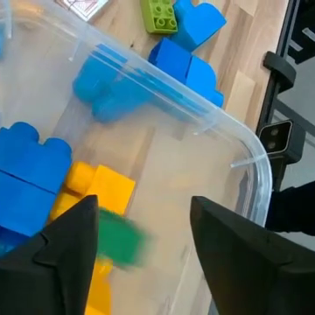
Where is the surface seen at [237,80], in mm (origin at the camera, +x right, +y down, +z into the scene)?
(106, -104, 398)

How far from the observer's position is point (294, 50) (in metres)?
0.73

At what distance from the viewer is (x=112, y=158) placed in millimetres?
291

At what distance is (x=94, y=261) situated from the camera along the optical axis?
0.301ft

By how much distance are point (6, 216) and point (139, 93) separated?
17.0 cm

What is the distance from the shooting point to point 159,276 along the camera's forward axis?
292mm

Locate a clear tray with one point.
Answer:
(251, 166)

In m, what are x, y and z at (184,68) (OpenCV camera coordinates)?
(0.028, -0.097, 0.316)

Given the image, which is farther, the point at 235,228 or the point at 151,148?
the point at 151,148

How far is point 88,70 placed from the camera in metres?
0.27

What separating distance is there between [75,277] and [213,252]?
0.137ft

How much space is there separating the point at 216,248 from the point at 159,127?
24.8 cm

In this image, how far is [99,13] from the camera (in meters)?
0.32

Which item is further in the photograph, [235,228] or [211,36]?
[211,36]

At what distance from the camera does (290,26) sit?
0.47 metres

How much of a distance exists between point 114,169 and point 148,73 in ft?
0.46

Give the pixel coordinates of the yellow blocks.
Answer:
(103, 187)

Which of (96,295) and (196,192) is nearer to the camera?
(96,295)

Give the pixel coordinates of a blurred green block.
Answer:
[120,240]

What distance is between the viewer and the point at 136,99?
282mm
